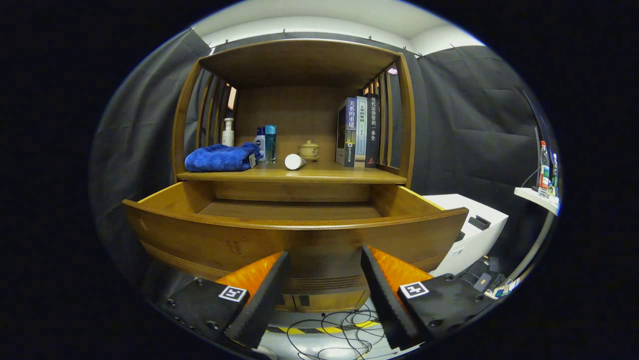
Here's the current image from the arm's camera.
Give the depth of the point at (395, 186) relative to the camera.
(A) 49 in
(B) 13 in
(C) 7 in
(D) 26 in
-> (B)
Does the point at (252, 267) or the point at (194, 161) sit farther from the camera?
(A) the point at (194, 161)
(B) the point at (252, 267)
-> (A)
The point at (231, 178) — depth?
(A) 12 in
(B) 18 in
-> (A)
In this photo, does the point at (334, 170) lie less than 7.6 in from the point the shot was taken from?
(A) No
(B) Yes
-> (A)
